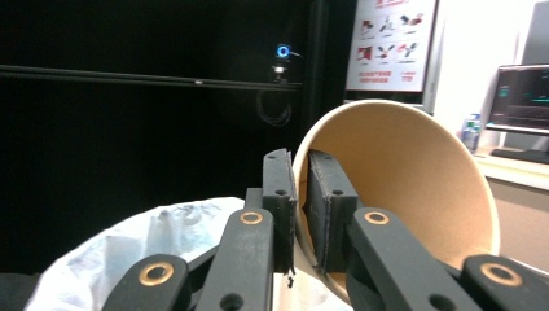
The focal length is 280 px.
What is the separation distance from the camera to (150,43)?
1.24 m

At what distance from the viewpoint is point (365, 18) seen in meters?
1.68

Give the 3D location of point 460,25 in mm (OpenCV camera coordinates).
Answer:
(869, -605, 1300)

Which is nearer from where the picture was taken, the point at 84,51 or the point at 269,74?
the point at 84,51

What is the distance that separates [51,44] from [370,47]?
1565 millimetres

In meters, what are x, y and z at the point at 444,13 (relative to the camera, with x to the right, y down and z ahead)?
(0.814, -0.674, 1.329)

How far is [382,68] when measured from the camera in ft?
5.34

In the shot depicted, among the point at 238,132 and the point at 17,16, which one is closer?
the point at 17,16

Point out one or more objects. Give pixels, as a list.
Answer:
- paper cup [416,188]

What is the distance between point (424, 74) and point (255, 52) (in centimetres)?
89.4

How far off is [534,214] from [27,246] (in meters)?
2.12

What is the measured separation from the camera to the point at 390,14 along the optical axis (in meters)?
1.54

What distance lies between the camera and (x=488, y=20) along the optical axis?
4.379ft

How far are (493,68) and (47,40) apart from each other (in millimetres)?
2069

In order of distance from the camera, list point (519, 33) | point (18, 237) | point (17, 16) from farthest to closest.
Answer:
point (519, 33) → point (18, 237) → point (17, 16)

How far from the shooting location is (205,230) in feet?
1.11

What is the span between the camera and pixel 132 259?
0.28 m

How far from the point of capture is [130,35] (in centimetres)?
119.1
